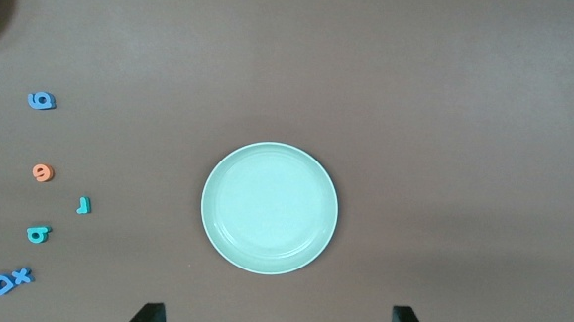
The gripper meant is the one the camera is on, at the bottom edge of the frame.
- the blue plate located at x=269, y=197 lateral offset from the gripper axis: left 0.043 m
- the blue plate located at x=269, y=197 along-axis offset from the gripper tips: 0.414 m
